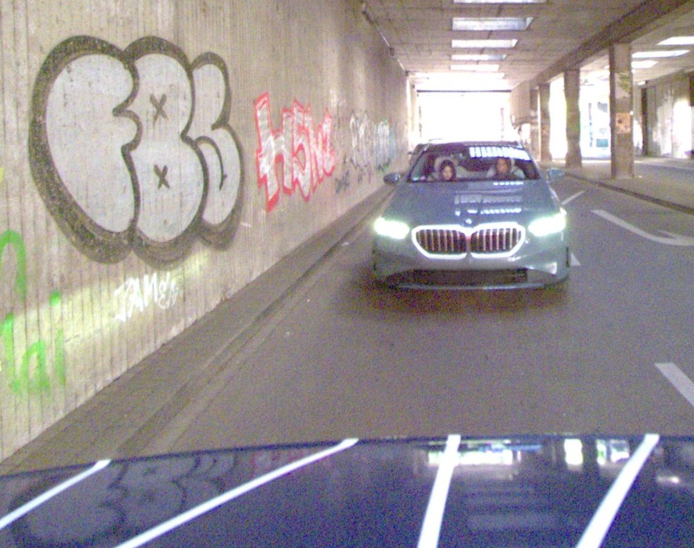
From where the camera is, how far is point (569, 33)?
1643 cm

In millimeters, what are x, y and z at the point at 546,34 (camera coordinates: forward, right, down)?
(16718, 6252, -7424)

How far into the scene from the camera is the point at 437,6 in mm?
13447

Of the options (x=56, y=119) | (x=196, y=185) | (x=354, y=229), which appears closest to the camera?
(x=56, y=119)

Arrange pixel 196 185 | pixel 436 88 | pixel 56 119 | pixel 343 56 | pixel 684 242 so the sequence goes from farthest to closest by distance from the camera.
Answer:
pixel 436 88 > pixel 343 56 > pixel 684 242 > pixel 196 185 > pixel 56 119

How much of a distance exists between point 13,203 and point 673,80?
34945 millimetres

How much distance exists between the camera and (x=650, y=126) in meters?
35.0

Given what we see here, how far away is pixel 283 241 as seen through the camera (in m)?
7.77

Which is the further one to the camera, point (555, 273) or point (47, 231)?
point (555, 273)

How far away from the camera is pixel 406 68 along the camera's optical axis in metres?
27.1

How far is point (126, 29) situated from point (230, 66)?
1.84 m

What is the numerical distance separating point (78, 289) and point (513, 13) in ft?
44.0

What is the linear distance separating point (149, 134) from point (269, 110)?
9.32ft

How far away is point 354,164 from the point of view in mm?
13071

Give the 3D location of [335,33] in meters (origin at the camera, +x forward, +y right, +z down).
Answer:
(10.65, -0.23, -4.51)

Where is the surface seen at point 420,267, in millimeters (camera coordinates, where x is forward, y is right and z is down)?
(5058, 653, -56)

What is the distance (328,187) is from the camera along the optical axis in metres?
10.4

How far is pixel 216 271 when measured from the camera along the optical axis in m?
5.67

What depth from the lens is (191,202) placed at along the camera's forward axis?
511cm

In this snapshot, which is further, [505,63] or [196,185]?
[505,63]

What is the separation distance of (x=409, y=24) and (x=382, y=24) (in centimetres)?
79

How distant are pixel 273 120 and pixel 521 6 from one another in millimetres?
9229

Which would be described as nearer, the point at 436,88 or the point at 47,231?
the point at 47,231
